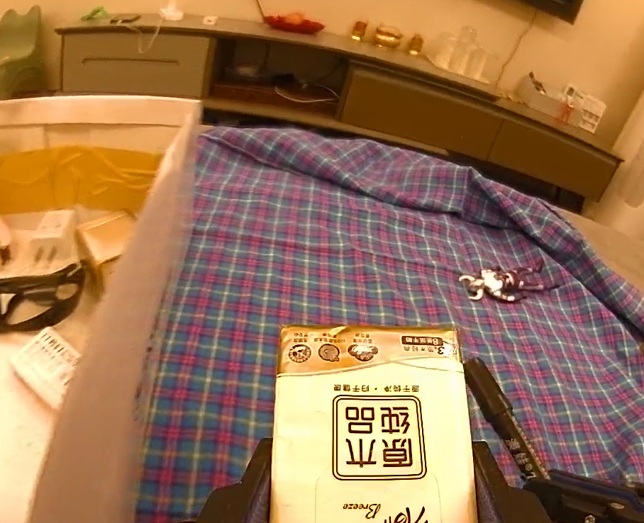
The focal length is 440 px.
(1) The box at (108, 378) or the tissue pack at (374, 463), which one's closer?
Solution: the tissue pack
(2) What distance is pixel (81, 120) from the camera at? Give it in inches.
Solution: 11.0 in
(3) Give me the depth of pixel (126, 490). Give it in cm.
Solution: 16.1 cm
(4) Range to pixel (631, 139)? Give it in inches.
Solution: 59.2 in
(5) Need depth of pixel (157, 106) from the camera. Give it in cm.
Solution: 28.7 cm
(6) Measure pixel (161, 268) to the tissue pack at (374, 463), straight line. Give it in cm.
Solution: 17.0 cm
